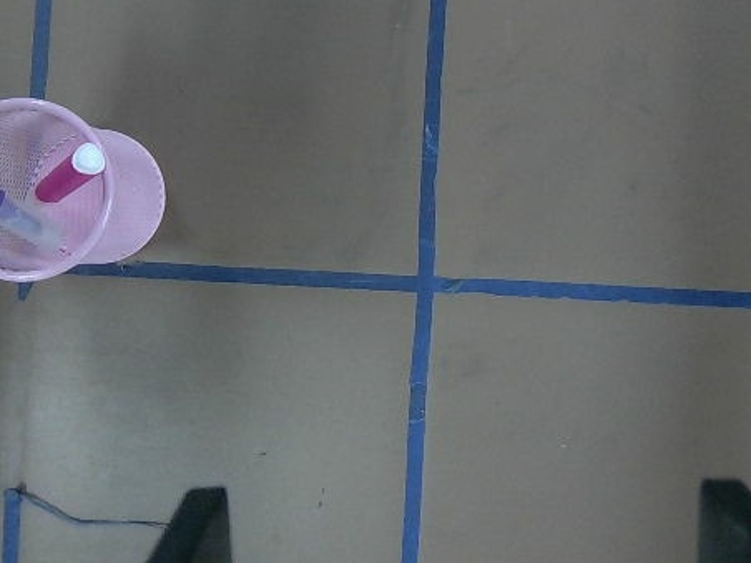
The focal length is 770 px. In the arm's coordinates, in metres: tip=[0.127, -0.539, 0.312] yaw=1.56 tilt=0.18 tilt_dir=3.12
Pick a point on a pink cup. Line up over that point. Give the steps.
Pink cup: pixel (12, 140)
Where the gripper would land: (424, 349)
Error right in the image ≈ -0.223 m
Error up in the image ≈ 0.125 m
Image right, in the arm's axes = (cos(yaw), sin(yaw)) = (cos(1.56), sin(1.56)) = (0.011, 1.000)
Image up, in the arm's axes = (-sin(yaw), cos(yaw)) = (-1.000, 0.011)
Move = error right × image right + error up × image up = -0.223 × (0.011, 1.000) + 0.125 × (-1.000, 0.011) = (-0.127, -0.222) m
Target = tip + move = (0.127, -0.539) + (-0.127, -0.222) = (0.000, -0.761) m
Distance to move = √((-0.127)² + (-0.222)²) = 0.256 m
Already lined up (within 0.02 m)? 0.256 ≥ 0.02, so no
